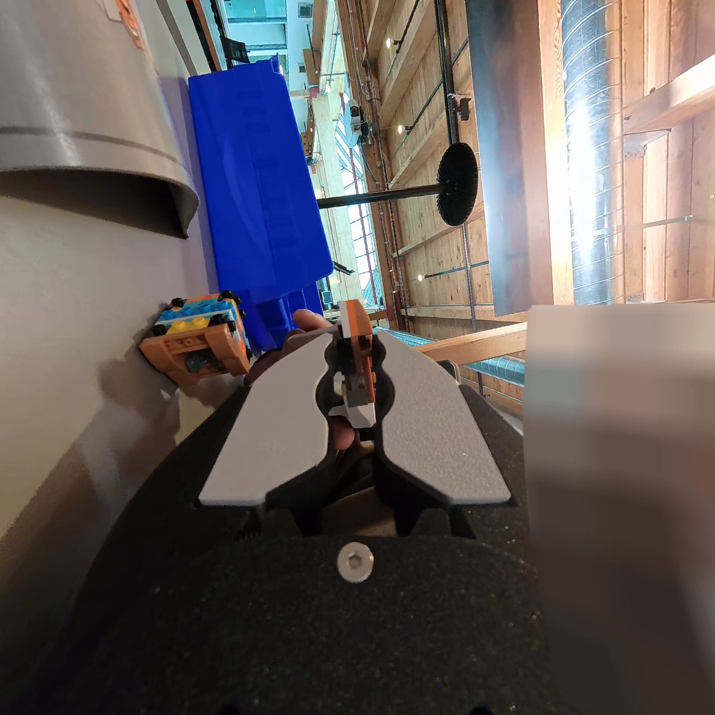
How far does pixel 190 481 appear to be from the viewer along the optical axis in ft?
0.220

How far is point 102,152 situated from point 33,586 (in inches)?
3.61

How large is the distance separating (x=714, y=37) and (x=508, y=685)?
3.108m

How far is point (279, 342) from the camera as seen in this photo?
35.4 centimetres

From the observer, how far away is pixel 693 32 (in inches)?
68.17

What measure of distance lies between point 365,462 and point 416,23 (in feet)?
18.772

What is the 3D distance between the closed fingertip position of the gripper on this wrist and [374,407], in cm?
5.5

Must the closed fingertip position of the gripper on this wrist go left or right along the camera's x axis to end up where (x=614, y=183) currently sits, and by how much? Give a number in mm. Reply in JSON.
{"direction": "right", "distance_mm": 1412}

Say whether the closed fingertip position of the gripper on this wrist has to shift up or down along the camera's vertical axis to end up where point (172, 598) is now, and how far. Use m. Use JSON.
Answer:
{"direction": "down", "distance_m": 0.046}

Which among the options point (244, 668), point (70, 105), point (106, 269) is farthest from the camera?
point (106, 269)

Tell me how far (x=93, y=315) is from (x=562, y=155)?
2807 mm

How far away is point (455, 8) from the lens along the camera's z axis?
3.488 meters

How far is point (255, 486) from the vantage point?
6.6cm

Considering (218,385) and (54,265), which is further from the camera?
(218,385)

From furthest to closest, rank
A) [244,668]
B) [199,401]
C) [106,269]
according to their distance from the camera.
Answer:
[199,401] → [106,269] → [244,668]

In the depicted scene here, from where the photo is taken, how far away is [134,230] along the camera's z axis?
0.446 feet

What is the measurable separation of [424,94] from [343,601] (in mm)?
6061

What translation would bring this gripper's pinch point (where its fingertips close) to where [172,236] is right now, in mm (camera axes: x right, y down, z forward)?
(-111, -63, 36)

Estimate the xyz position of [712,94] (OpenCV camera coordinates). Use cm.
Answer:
(185.0, -136.9, 156.3)

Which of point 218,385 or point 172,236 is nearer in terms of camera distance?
point 172,236

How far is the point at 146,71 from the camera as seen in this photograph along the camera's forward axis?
0.077 meters

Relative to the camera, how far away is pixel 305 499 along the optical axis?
7.0 cm

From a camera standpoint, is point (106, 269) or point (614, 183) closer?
point (106, 269)

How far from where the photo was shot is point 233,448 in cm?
7.4

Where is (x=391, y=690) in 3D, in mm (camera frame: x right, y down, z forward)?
(4, 42, 38)

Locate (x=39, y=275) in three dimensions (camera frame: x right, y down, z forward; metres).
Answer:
(-0.083, -0.022, 0.078)

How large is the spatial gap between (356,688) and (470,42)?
305.4 centimetres
